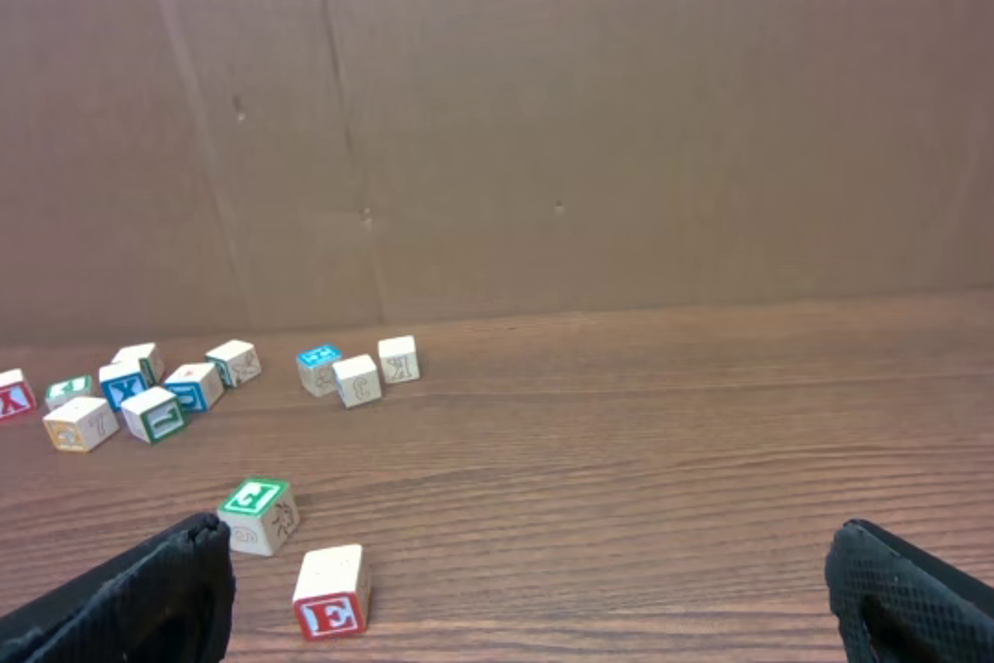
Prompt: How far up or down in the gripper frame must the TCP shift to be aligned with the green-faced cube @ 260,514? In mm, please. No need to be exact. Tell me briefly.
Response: The gripper should go 164 millimetres down.

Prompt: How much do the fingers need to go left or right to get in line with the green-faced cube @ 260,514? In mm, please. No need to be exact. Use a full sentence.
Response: Seen from the wrist camera, the green-faced cube @ 260,514 is offset from the fingertips by 161 millimetres left.

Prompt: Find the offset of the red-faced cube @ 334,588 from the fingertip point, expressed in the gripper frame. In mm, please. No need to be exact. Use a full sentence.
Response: I can touch the red-faced cube @ 334,588 with my fingertips by moving 102 millimetres left, 161 millimetres down and 136 millimetres forward.

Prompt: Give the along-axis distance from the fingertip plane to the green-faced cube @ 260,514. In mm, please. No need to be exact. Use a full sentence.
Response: In the pointing direction, the distance still to close between the jaws and the green-faced cube @ 260,514 is 189 millimetres.

